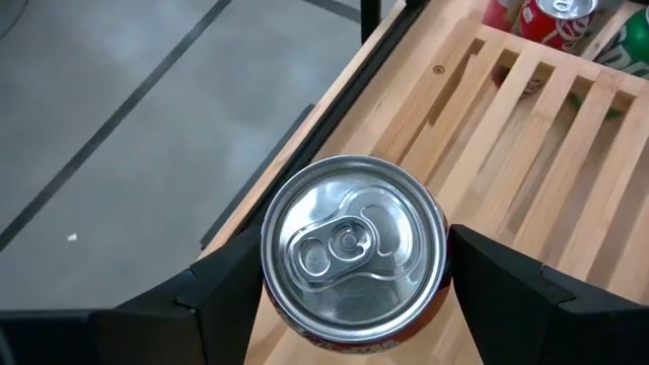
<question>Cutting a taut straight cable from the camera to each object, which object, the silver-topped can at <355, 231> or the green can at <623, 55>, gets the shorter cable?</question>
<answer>the silver-topped can</answer>
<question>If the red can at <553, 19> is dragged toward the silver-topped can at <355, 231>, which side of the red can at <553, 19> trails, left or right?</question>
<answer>right</answer>
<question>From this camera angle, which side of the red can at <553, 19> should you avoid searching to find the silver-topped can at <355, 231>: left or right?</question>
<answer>right</answer>
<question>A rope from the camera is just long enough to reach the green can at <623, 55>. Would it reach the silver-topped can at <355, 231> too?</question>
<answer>yes</answer>
